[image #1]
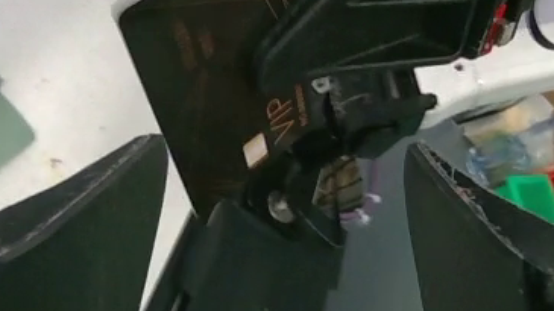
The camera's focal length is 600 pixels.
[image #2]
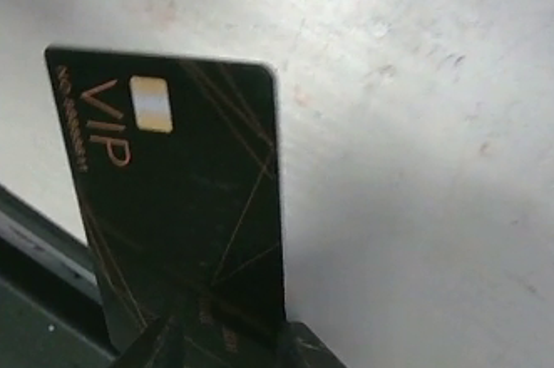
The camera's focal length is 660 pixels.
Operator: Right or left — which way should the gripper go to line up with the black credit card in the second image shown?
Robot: left
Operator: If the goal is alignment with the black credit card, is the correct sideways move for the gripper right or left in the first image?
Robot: left
